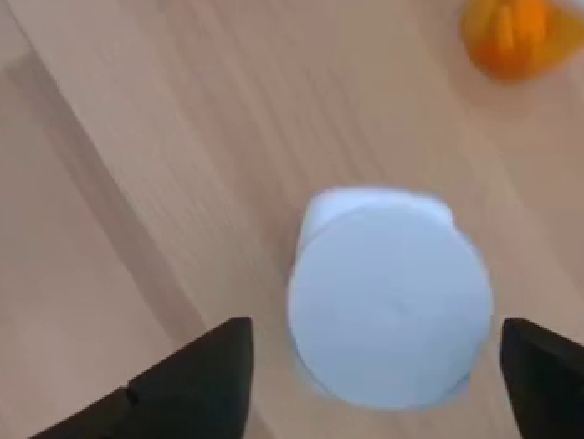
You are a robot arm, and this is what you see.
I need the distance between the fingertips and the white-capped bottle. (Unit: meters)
0.014 m

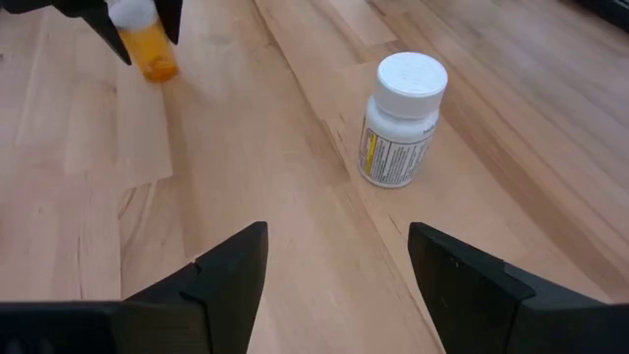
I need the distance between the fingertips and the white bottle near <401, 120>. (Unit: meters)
0.119 m

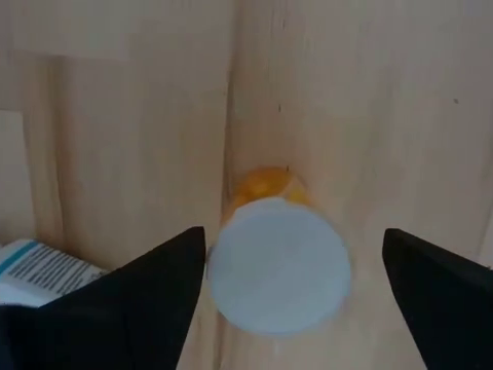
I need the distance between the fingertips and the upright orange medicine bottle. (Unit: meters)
0.014 m

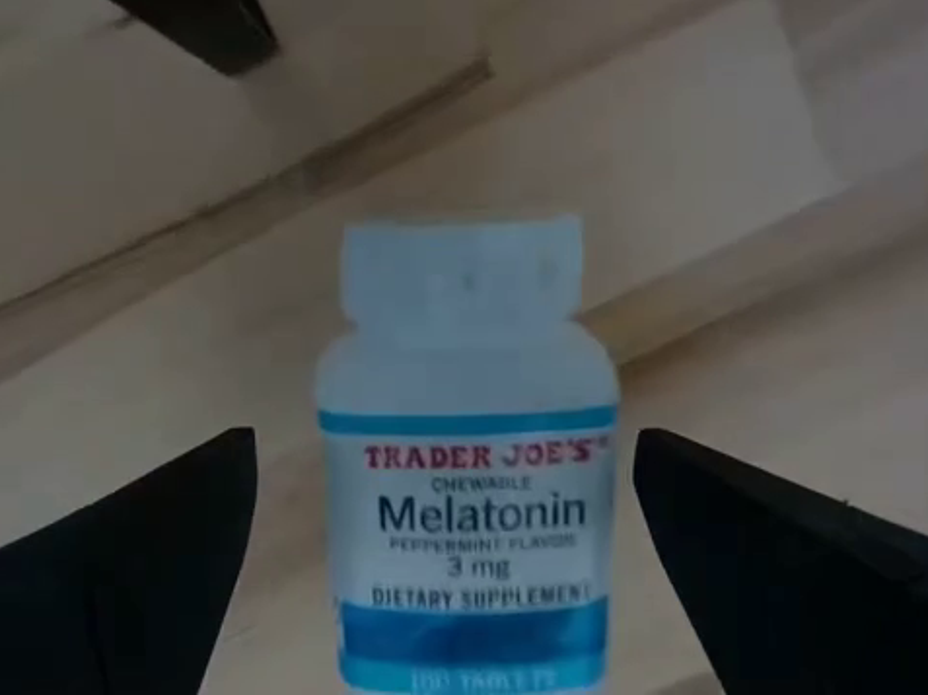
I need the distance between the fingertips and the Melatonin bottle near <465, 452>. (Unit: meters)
0.017 m

